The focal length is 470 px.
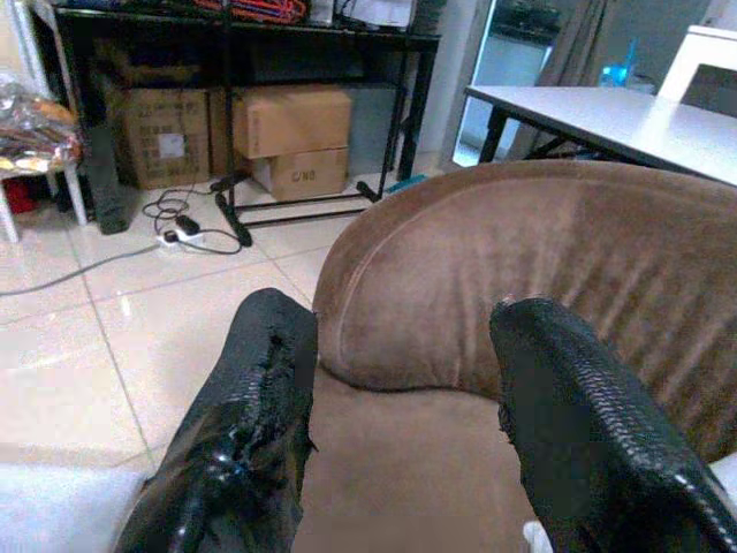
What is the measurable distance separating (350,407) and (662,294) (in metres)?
0.427

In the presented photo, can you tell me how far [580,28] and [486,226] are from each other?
1.360m

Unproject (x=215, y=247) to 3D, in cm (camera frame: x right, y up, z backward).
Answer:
(-52.9, 9.1, -159.0)

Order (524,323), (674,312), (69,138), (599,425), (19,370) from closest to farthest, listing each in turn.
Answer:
(599,425) < (524,323) < (674,312) < (19,370) < (69,138)

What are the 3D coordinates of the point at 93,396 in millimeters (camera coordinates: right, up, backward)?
(-626, -277, -1050)

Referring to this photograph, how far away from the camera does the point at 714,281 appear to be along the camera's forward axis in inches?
21.72

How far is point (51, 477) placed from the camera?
778 millimetres

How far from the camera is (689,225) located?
0.582m

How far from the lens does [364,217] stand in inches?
26.08

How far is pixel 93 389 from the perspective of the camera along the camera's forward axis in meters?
1.064

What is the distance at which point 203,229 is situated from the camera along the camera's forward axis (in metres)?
1.663

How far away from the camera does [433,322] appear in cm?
65.5

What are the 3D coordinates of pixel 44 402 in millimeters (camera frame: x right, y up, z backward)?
(-717, -282, -1022)

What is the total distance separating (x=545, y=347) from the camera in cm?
7.8

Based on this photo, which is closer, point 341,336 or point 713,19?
point 341,336

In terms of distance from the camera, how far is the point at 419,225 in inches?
24.82

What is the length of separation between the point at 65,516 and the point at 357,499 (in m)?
0.518

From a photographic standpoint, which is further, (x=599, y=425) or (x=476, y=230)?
(x=476, y=230)

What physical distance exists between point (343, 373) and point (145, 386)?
65.0 cm

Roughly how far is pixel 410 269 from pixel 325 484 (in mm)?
285

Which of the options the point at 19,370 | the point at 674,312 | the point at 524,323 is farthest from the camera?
the point at 19,370

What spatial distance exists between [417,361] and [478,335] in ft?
0.311

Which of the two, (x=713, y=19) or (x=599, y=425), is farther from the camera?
(x=713, y=19)
